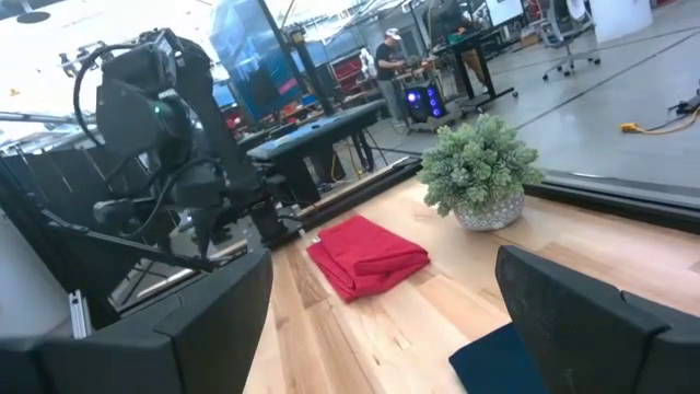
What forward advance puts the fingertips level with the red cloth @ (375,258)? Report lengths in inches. 12.5 inches
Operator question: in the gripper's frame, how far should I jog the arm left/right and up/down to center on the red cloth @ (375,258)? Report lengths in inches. right: 0.9 inches; down: 7.3 inches
